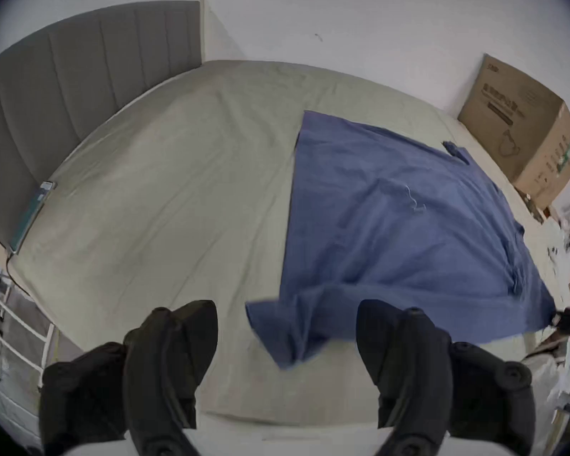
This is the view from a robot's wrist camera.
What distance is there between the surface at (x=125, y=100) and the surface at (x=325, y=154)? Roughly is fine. 615 millimetres
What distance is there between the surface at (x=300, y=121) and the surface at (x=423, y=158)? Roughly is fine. 285 millimetres
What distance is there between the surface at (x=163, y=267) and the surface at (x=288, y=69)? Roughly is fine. 869 millimetres
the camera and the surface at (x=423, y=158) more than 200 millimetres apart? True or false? true
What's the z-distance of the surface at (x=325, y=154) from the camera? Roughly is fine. 315 millimetres
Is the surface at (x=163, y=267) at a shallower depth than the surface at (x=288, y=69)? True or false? true
